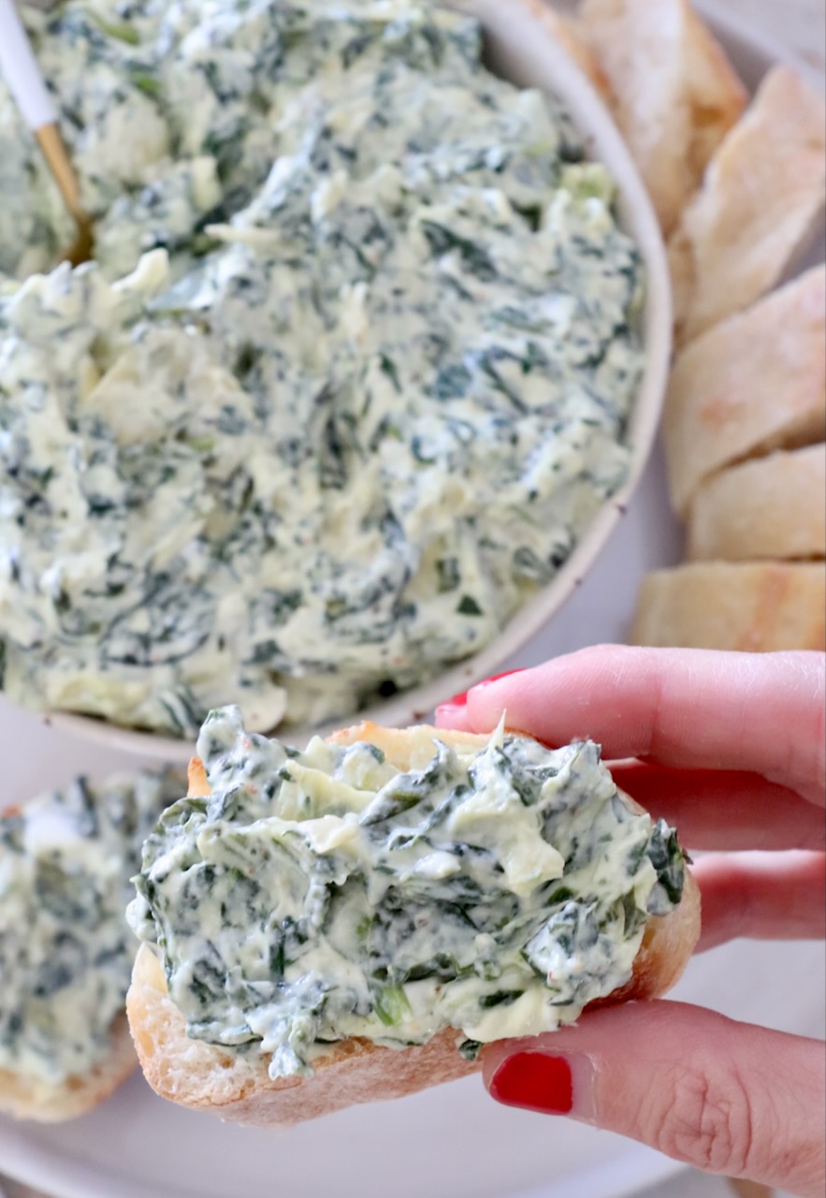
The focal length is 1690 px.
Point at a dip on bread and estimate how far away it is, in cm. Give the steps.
Position in the image: (397, 890)
Endpoints: (128, 914), (684, 871)
Size in pixels = √((684 − 128)² + (914 − 871)²) = 558 px
Real size ≈ 7.2 cm
Depth = focal length × real size / size in pixels = 1690 × 7.2 / 558 = 21.8 cm
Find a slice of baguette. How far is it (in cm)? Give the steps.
Position in the image: (352, 1056)
Endpoints: (151, 1079), (697, 893)
Size in pixels = √((697 − 151)² + (1079 − 893)²) = 577 px
Real size ≈ 8.2 cm
Depth = focal length × real size / size in pixels = 1690 × 8.2 / 577 = 24.0 cm
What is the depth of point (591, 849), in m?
0.22
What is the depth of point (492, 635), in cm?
31.2
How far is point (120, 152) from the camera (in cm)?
32.5
